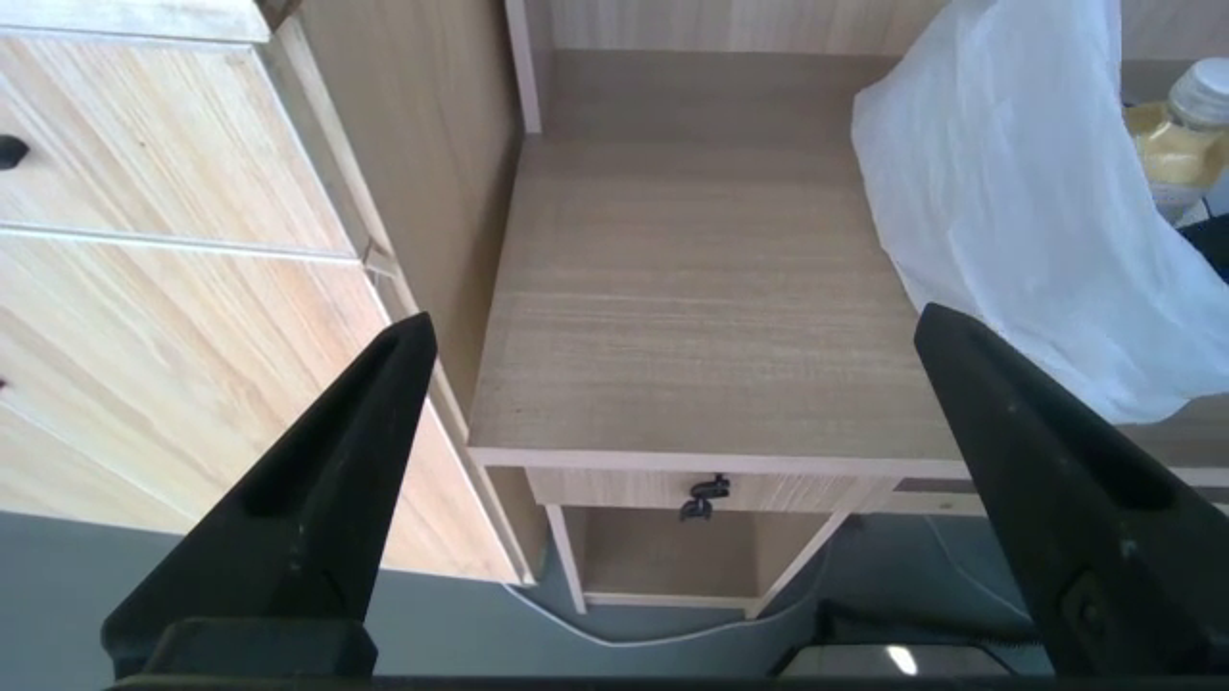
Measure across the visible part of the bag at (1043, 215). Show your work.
Actual size ≈ 16.3 cm
Opposite edges: (897, 271), (1145, 177)
Apparent size = sqrt((1145 - 897)^2 + (271 - 177)^2) = 265 px
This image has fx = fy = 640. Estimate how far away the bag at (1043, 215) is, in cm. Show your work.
Depth = focal length * actual size / apparent size = 640 * 16.3 / 265 = 39.4 cm
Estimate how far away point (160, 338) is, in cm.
47.1
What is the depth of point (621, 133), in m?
0.602
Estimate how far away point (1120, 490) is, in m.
0.088
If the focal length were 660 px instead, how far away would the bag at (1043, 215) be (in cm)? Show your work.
Depth = focal length * actual size / apparent size = 660 * 16.3 / 265 = 40.6 cm
